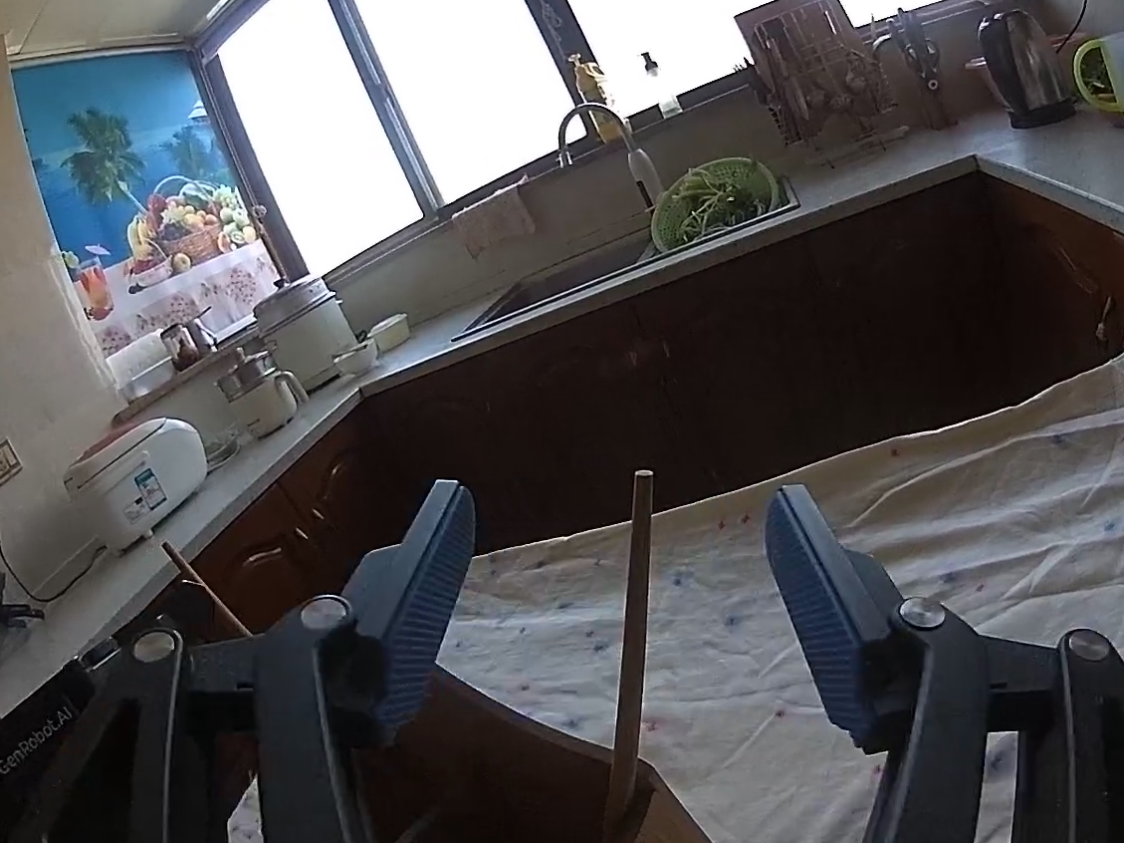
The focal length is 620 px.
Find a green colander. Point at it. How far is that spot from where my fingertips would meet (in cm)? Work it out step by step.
Where the fingertips would meet: at (617, 503), depth ≈ 12.9 cm
Green colander: at (718, 196), depth ≈ 132.9 cm
Forward = object depth - fingertip depth = 132.9 - 12.9 = 120.0 cm
Right of the fingertips ≈ 23.5 cm
Down from the fingertips ≈ -34.2 cm
Distance = √(forward² + right² + down²) = √(120.0² + 23.5² + (-34.2)²) = 127.0 cm
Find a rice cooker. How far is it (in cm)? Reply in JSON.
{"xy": [137, 475], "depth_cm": 96.1}
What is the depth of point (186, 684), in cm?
6.1
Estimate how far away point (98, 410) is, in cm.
116.9
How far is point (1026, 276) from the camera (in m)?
0.871
